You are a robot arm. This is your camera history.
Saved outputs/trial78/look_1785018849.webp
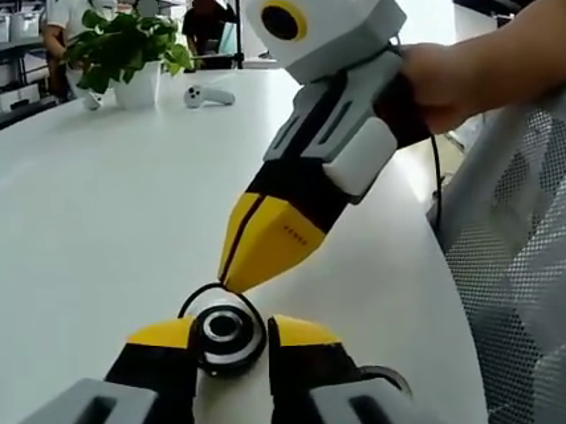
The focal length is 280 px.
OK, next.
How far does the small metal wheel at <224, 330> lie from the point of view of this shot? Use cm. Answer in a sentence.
The distance from the camera to the small metal wheel at <224, 330> is 12.8 centimeters.
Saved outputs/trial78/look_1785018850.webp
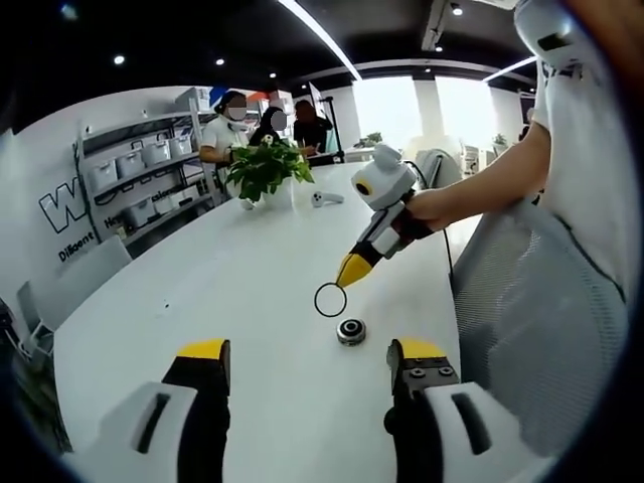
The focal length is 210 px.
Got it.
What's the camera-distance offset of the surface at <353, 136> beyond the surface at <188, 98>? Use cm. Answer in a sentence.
The camera's distance to the surface at <353, 136> is greater than its distance to the surface at <188, 98> by 322.7 centimeters.
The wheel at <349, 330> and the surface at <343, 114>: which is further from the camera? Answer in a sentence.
Between the surface at <343, 114> and the wheel at <349, 330>, the one that lies farther from the camera is the surface at <343, 114>.
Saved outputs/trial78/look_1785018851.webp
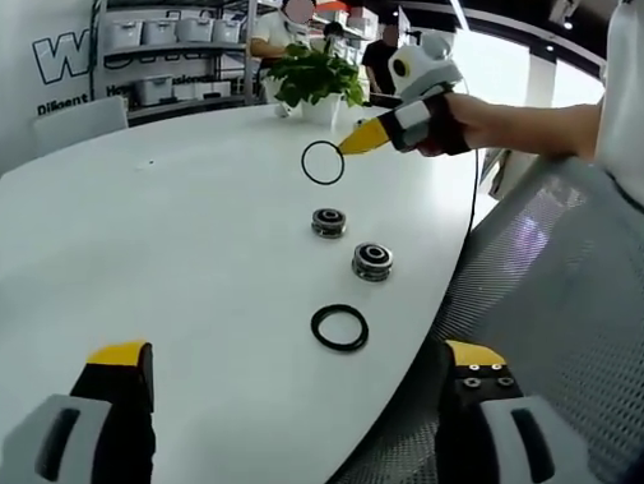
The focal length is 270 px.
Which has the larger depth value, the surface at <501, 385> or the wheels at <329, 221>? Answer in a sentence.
Out of the surface at <501, 385> and the wheels at <329, 221>, the one further from the camera is the wheels at <329, 221>.
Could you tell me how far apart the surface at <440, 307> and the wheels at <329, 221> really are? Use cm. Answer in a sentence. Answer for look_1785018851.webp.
Measured point to point, the surface at <440, 307> and the wheels at <329, 221> are 16.0 centimeters apart.
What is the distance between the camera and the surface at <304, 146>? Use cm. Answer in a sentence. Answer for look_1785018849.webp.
The distance between the lens and the surface at <304, 146> is 13.4 centimeters.
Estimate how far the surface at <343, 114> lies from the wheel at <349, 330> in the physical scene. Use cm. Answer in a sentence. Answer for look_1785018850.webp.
The distance separating the wheel at <349, 330> and the surface at <343, 114> is roughly 584.7 centimeters.
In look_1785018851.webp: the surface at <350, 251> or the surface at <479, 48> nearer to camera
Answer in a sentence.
Between the surface at <350, 251> and the surface at <479, 48>, the lens is nearest to the surface at <350, 251>.
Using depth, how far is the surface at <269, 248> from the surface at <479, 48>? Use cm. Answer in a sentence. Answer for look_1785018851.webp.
The distance separating the surface at <269, 248> and the surface at <479, 48> is roughly 601.6 centimeters.
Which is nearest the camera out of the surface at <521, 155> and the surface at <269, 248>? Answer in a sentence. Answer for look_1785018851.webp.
Out of the surface at <521, 155> and the surface at <269, 248>, closest to the camera is the surface at <269, 248>.
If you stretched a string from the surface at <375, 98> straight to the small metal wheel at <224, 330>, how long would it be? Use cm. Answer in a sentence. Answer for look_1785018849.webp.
Measured point to point, the surface at <375, 98> and the small metal wheel at <224, 330> are 12.8 centimeters apart.
